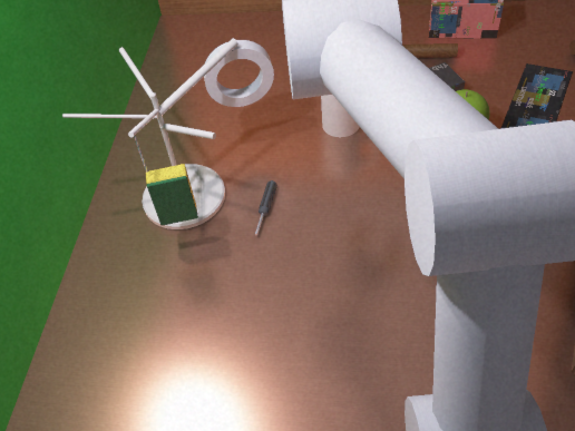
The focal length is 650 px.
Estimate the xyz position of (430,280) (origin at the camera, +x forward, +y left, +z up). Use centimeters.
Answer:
(95.8, -20.7, -9.5)

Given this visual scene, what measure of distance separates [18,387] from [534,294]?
698 mm

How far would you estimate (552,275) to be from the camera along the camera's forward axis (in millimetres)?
948

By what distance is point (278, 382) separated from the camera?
86.8 centimetres

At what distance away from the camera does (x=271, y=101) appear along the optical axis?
1.246 metres

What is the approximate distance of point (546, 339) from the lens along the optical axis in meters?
0.884

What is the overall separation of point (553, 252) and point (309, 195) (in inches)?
24.20

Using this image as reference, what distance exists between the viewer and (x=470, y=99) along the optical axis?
108.7cm

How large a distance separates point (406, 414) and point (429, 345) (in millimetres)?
187

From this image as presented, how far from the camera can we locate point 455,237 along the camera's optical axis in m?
0.477

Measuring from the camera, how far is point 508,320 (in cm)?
53.7

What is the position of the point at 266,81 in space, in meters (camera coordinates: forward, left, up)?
(1.073, 0.035, 0.219)

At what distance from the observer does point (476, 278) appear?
0.522m

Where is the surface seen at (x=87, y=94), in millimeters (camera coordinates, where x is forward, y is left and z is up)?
(1096, 343, 209)

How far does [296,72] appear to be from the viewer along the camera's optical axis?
2.329ft
